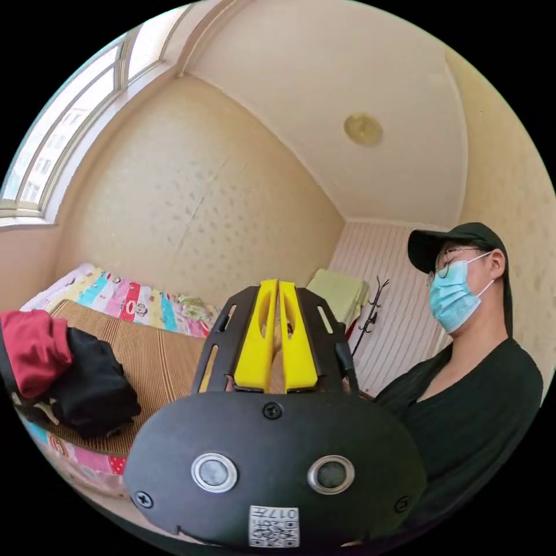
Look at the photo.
The spot at (377, 321) sits 2.70 meters from the camera.
The real-world distance between the spot at (408, 277) and the spot at (250, 215) is approximately 2.93 meters.
The actual distance between the spot at (299, 277) and the spot at (353, 180) is close to 2.00 meters.
Between the spot at (299, 277) and the spot at (353, 180), the more distant from the lens is the spot at (299, 277).
For the spot at (207, 193) versus the spot at (408, 277), the deeper object is the spot at (408, 277).
The distance from the camera to the spot at (284, 244) comes out to 2.63 meters.
The range from the camera to the spot at (250, 215) is 2.13 meters.
The segment joining the spot at (207, 193) and the spot at (284, 244) has a length of 1.40 meters.
